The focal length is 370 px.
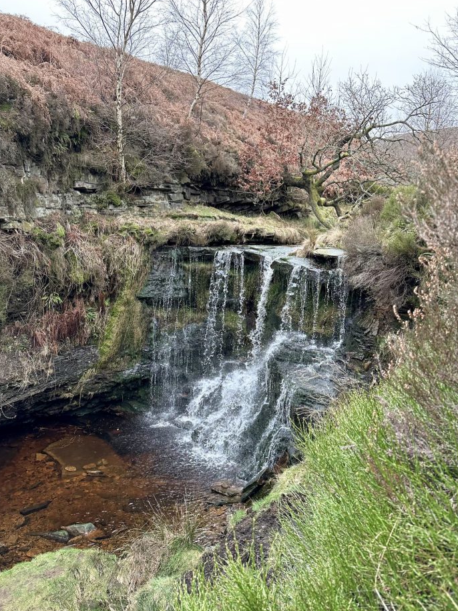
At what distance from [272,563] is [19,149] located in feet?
27.3

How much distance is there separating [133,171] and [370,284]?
7.02 m

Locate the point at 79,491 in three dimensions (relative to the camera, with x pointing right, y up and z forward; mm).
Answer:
(-2221, -2762, 5606)

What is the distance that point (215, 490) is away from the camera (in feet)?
18.0

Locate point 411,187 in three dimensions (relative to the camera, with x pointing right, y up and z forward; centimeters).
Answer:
(305, 198, 619)

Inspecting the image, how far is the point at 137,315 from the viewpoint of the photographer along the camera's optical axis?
7929 mm

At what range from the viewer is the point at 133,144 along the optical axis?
10207 mm

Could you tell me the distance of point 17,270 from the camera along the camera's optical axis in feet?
21.9

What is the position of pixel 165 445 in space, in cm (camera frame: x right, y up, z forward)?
(-112, -250, 671)

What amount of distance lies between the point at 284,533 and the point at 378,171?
9.46 m

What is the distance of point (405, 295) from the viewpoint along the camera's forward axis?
19.5 feet

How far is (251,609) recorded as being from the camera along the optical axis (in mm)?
1452

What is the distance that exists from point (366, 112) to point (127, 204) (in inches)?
271

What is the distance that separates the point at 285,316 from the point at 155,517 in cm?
420

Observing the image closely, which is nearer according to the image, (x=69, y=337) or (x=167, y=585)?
(x=167, y=585)

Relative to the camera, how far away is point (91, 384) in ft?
24.1

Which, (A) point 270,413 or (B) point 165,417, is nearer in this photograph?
(A) point 270,413

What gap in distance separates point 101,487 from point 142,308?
3.55 meters

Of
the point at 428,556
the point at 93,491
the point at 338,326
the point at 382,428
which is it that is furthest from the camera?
the point at 338,326

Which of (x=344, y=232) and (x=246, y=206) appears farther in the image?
(x=246, y=206)

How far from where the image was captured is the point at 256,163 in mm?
11989

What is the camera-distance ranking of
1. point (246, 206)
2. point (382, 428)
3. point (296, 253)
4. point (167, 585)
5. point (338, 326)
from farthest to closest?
point (246, 206), point (296, 253), point (338, 326), point (167, 585), point (382, 428)

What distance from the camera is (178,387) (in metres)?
8.04
